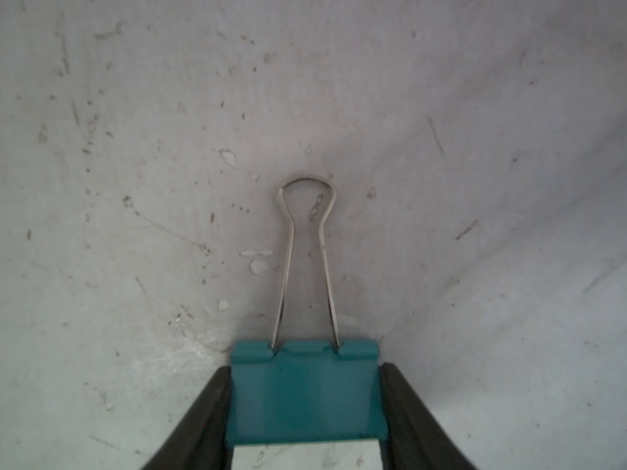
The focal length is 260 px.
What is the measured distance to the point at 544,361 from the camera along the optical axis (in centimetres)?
10.9

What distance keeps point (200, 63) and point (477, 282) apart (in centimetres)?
12.0

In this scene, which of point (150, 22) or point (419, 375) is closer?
point (150, 22)

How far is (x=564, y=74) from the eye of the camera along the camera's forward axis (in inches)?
3.59

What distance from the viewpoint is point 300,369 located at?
8.6cm

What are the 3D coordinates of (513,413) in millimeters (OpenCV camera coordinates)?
(82, 68, 112)

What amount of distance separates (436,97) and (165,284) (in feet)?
0.36

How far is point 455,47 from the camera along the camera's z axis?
8.7 centimetres

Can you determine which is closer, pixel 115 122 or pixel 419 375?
pixel 115 122

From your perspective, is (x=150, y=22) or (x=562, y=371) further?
(x=562, y=371)

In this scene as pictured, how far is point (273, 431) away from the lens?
0.08m

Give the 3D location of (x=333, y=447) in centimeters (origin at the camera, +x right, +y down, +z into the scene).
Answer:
(0.8, 7.9, 10.7)

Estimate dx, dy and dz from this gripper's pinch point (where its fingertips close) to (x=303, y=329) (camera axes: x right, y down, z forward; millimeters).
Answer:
(-1, -16, 3)

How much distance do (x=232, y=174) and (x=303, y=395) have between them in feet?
0.23

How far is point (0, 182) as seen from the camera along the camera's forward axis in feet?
0.27

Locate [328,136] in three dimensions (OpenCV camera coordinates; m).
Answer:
(0.005, -0.031, 0.088)

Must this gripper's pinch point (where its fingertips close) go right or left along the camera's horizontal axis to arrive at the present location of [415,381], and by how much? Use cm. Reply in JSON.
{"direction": "right", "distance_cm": 4.3}

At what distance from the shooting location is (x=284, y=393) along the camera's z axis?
8.4cm

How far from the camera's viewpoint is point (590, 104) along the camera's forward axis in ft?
0.31

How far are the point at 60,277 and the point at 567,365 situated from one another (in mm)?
193

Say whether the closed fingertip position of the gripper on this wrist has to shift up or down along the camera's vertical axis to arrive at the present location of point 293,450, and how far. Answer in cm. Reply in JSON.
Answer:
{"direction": "down", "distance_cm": 3.1}

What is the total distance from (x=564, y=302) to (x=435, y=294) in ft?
0.17

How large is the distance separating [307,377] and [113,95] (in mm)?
105

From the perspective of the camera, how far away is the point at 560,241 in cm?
10.1

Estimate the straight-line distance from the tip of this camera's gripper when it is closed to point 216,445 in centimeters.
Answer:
3.3
